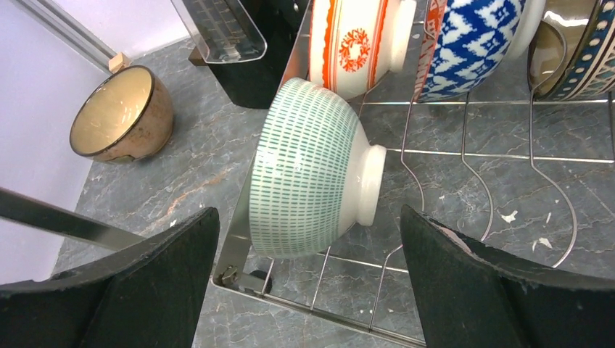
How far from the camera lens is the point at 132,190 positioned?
39.2 centimetres

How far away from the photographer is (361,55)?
0.654 ft

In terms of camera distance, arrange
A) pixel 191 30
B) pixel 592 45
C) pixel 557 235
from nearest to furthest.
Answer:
pixel 592 45 < pixel 557 235 < pixel 191 30

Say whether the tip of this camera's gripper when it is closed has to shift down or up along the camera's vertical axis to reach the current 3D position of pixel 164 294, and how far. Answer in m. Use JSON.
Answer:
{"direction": "down", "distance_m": 0.018}

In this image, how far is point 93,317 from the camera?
64 mm

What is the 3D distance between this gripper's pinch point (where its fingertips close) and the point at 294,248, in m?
0.019

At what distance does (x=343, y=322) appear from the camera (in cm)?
22.7

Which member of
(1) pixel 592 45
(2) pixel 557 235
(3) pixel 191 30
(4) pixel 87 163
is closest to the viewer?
(1) pixel 592 45

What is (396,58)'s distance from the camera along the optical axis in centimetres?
21.5

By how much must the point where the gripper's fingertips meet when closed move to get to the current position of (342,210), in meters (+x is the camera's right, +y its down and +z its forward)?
(0.017, -0.001, 0.007)

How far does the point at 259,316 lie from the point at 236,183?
5.29 inches

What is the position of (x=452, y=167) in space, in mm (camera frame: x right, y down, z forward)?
(111, -6, 249)

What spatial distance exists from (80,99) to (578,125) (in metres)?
0.663

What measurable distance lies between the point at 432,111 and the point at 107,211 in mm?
396

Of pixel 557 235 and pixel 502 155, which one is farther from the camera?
pixel 502 155

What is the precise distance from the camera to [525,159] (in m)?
0.230

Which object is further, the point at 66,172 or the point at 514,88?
the point at 66,172

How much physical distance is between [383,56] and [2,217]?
0.208 m

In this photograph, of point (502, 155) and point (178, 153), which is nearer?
point (502, 155)

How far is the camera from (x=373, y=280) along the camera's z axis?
0.771ft

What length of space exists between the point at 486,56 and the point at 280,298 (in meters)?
0.223

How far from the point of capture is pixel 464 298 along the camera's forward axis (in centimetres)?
8.7

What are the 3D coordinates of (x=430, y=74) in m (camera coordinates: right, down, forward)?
(0.067, -0.057, 0.177)

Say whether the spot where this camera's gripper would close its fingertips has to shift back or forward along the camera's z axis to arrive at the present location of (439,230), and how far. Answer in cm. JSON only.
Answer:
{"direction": "back", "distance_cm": 4.0}

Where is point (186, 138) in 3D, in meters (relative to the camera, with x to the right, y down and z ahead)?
(-0.158, -0.046, 0.393)

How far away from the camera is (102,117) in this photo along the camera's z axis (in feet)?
1.317
